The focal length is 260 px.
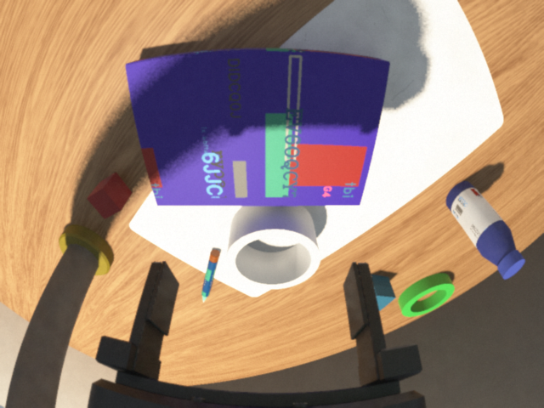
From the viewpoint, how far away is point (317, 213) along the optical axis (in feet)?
0.90

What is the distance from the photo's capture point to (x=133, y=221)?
274 millimetres

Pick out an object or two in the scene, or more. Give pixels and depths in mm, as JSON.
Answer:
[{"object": "cube", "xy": [110, 195], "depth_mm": 215}, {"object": "marker", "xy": [210, 273], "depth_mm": 314}, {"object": "book", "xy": [257, 125], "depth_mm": 186}, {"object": "bottle", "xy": [484, 228], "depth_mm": 198}]

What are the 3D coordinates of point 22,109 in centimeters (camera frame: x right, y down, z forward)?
(-27.8, -10.6, 17.2)

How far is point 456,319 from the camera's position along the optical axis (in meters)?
0.41

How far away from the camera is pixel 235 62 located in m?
0.16

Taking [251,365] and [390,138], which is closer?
[390,138]

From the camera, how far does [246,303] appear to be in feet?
1.26

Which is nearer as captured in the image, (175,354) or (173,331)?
(173,331)

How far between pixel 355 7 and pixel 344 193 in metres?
0.16

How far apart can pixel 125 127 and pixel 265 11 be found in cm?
15.9

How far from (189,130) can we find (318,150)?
104 millimetres

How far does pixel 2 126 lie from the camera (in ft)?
0.58

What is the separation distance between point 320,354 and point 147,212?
0.55m

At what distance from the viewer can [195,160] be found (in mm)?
202

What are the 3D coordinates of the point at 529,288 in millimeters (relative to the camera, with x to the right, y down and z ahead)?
(528, 174, 311)

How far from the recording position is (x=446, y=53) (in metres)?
0.16

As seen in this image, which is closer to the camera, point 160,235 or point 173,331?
point 160,235
